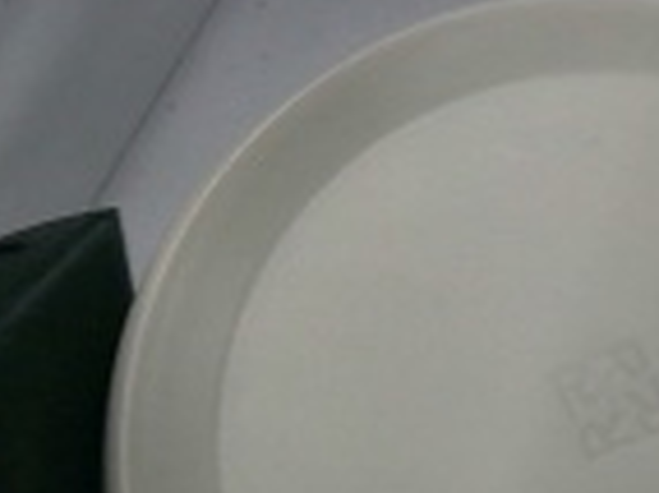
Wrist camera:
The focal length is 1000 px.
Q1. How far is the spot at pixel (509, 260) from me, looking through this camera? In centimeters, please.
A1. ~8.0 centimeters

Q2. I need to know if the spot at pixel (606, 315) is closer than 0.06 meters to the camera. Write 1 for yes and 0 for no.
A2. 0

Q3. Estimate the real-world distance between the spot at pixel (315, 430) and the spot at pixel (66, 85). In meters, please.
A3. ~0.068 meters

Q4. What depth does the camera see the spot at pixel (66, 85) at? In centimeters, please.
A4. ~12.9 centimeters

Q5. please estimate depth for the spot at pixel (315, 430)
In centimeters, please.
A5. ~7.6 centimeters

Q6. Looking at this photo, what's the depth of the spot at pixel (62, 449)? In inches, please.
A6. ~3.2 inches

